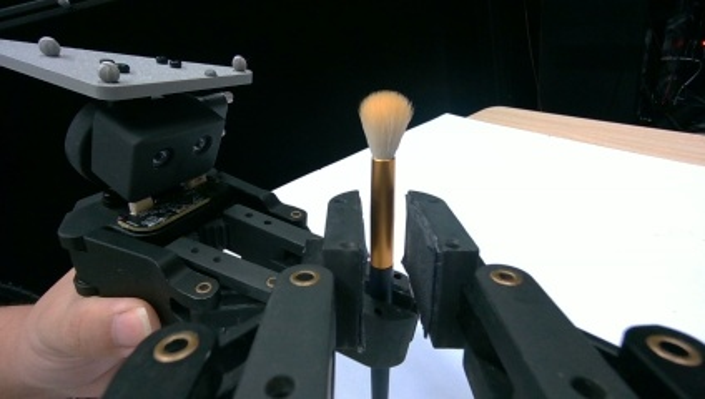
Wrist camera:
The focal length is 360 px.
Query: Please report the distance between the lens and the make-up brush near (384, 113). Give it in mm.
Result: around 86 mm
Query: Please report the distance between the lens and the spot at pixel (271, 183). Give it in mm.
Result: around 1215 mm
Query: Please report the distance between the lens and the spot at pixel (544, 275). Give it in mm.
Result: around 264 mm
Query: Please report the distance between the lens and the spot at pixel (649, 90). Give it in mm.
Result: around 1433 mm
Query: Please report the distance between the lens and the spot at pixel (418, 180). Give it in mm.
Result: around 442 mm
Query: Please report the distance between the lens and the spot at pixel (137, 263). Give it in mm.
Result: around 124 mm
